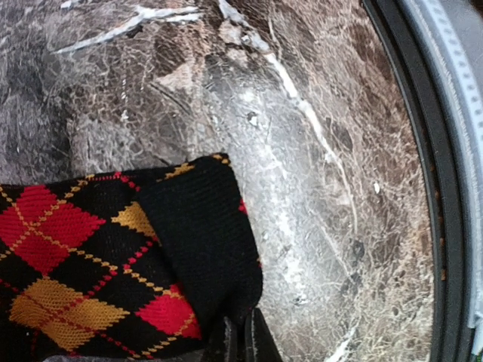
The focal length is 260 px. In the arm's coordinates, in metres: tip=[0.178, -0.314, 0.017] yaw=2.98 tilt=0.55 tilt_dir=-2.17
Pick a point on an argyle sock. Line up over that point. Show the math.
Argyle sock: pixel (124, 264)
Spot straight below the gripper: (236, 312)
Error right in the image ~ -0.043 m
Error up in the image ~ 0.024 m
Image right, in the arm's axes = (cos(yaw), sin(yaw)) = (cos(2.98), sin(2.98)) = (-0.987, 0.161)
Image up, in the arm's axes = (-sin(yaw), cos(yaw)) = (-0.161, -0.987)
Move = error right * image right + error up * image up = -0.043 * (-0.987, 0.161) + 0.024 * (-0.161, -0.987) = (0.039, -0.031) m
New position = tip + move = (0.178, -0.314) + (0.039, -0.031) = (0.217, -0.345) m
Distance to move = sqrt(0.039**2 + (-0.031)**2) = 0.050 m
Lined up already (within 0.02 m)? 0.050 >= 0.02, so no
